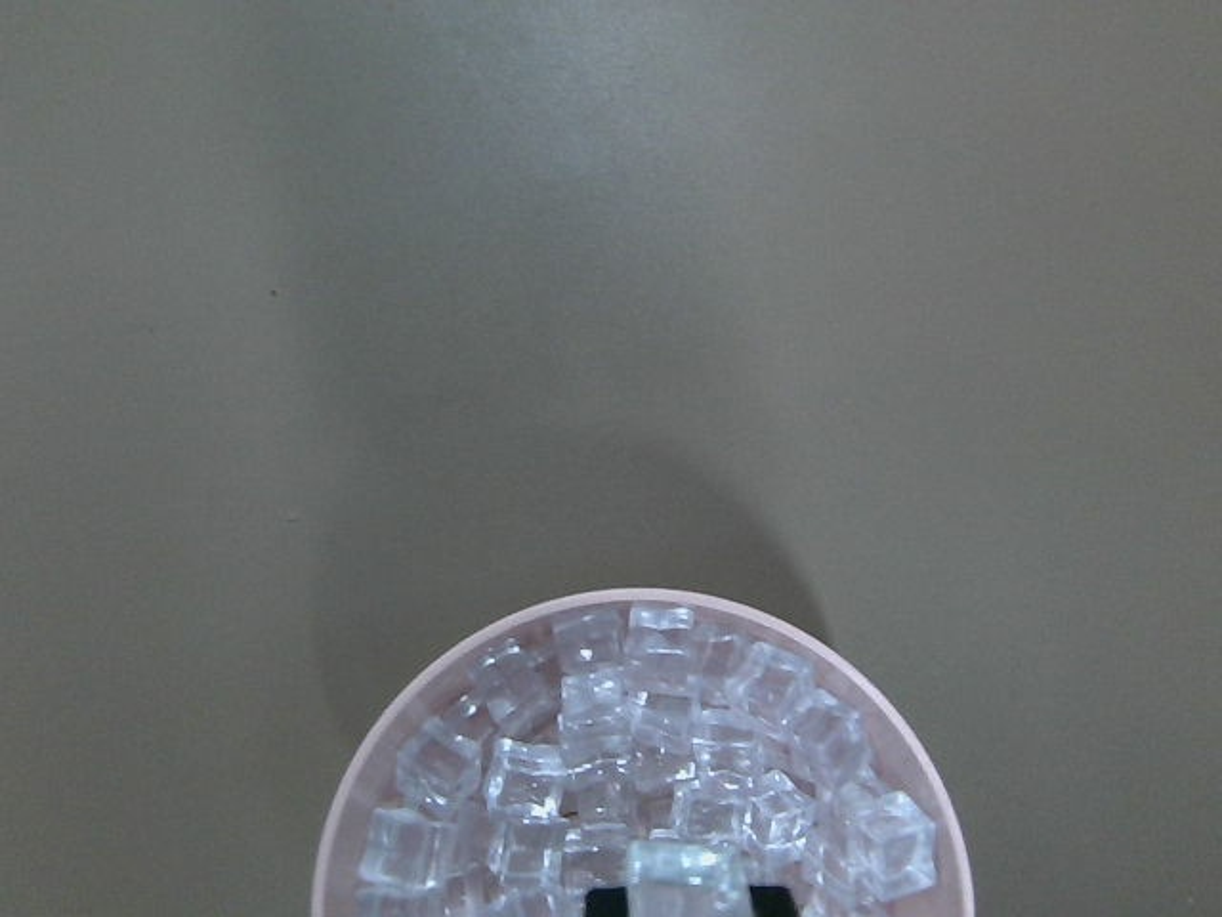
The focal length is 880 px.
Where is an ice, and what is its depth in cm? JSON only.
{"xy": [527, 774], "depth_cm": 31.1}
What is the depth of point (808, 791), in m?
0.306
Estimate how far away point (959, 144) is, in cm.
36.5
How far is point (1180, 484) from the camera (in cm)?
35.9
